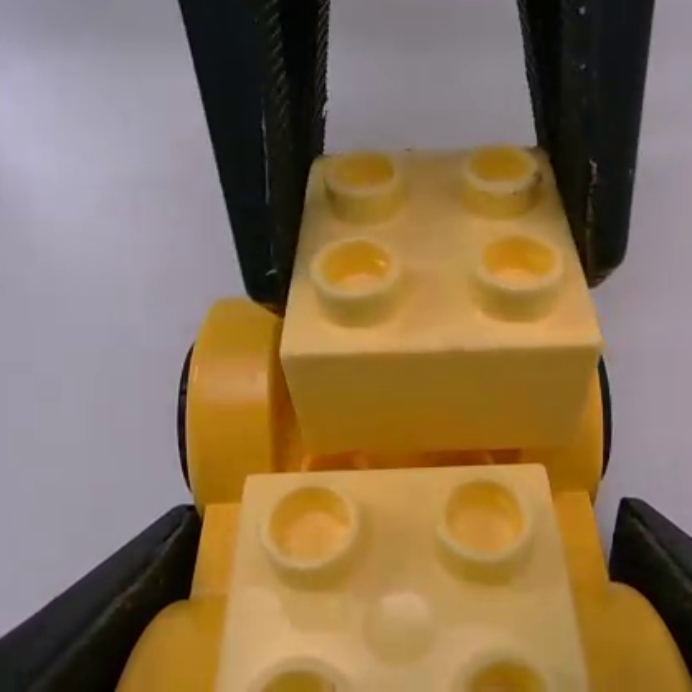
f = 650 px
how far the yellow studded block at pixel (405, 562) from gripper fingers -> About 3.9cm
